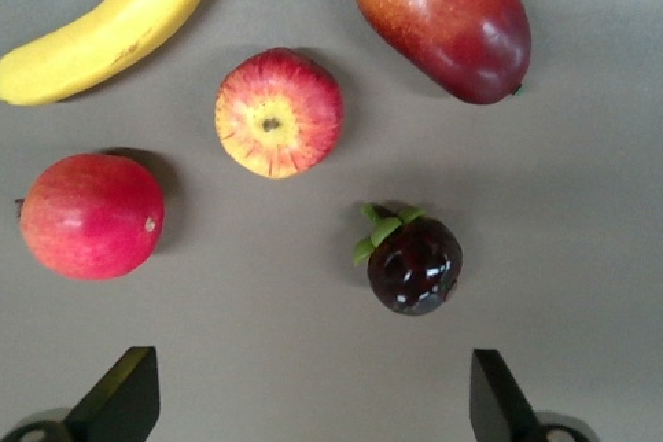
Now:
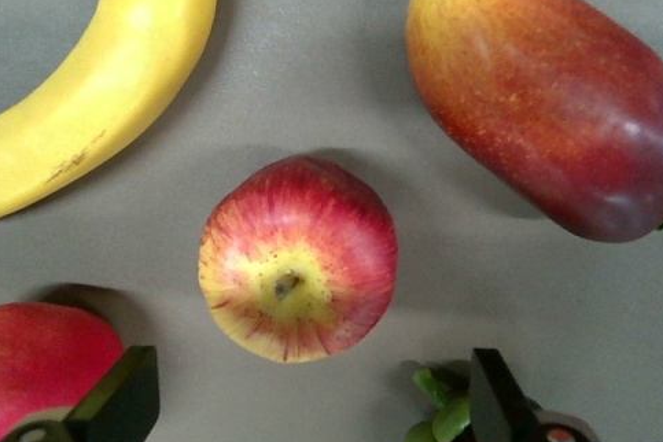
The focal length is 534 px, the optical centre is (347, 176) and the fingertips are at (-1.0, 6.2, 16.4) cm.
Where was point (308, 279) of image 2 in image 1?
[284, 120]
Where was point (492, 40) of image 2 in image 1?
out of view
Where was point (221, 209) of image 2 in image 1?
[229, 76]
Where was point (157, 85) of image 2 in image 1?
out of view
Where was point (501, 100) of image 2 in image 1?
[403, 5]
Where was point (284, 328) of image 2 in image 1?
[269, 151]
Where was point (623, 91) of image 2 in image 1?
out of view
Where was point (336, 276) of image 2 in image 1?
[301, 116]
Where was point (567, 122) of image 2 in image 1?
[443, 19]
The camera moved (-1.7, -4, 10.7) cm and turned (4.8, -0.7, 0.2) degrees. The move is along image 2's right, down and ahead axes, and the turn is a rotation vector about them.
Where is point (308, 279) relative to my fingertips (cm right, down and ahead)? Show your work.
Same point in image 1: (284, 120)
Lens distortion: small
Corrected for the turn = (284, 120) rotated by (-4.8, 0.7, -0.2) degrees = (291, 165)
Parallax in y = 165 - 279 = -114 px
Pixels from centre = 165 - 176 = -11 px
Depth = (focal length · move down - pixels from centre · move ahead) / parallax = (534 · (-4) - (-11) · 10.7) / (-114) = (-2136 - (-117.7)) / (-114) = -2018.3 / (-114) = 17.7 cm
Right of the camera = (x - centre x) · depth / focal length = (308 - 347) · 17.7 / 534 = -1.3 cm
Down from the camera = (y - centre y) · depth / focal length = (279 - 176) · 17.7 / 534 = 3.4 cm
Offset = (right, down, depth) - fingertips = (-1.3, 3.4, 17.7) - (-1.0, 6.2, 16.4) = (-0.3, -2.8, 1.3) cm
Between the fingers? no
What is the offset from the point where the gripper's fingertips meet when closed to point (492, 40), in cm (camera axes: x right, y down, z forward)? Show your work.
Same point in image 1: out of view, so can't triangulate
Depth by eye ≈ 16.3 cm
Right of the camera = (x - centre x) · depth / focal length = (492 - 347) · 16.3 / 534 = 4.4 cm
Down from the camera = (y - centre y) · depth / focal length = (40 - 176) · 16.3 / 534 = -4.2 cm
Offset = (right, down, depth) - fingertips = (4.4, -4.2, 16.3) - (-1.0, 6.2, 16.4) = (5.4, -10.4, -0.1) cm
Between the fingers? no
